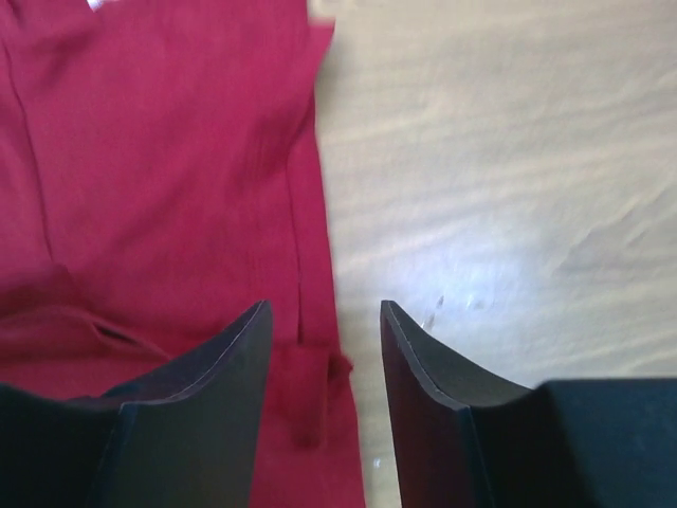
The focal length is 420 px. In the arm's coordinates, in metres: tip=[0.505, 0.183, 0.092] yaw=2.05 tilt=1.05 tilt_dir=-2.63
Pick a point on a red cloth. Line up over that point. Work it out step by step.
Red cloth: at (163, 201)
Going straight down, the gripper lands at: (335, 317)
Gap right in the picture ≈ -0.094 m
Gap up in the picture ≈ 0.062 m
Picture right, in the arm's axes = (cos(yaw), sin(yaw)) = (cos(2.05), sin(2.05)) = (-0.461, 0.887)
Picture up, in the arm's axes = (-sin(yaw), cos(yaw)) = (-0.887, -0.461)
Move = gap right × picture right + gap up × picture up = -0.094 × (-0.461, 0.887) + 0.062 × (-0.887, -0.461) = (-0.012, -0.112) m
Target = tip + move = (0.505, 0.183) + (-0.012, -0.112) = (0.493, 0.071) m
Length of the move = √((-0.012)² + (-0.112)²) = 0.113 m
Already lined up (within 0.02 m)? 0.113 ≥ 0.02, so no
